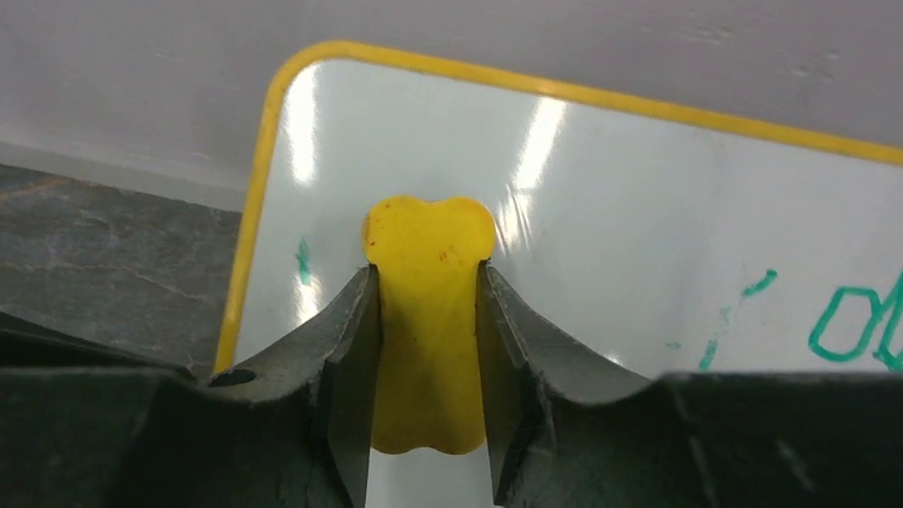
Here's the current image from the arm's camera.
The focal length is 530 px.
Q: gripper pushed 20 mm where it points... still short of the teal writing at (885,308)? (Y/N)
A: N.
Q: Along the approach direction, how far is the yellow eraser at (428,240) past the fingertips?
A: About 6 mm.
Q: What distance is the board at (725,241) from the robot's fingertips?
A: About 109 mm.
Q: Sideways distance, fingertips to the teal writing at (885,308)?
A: Right 160 mm.
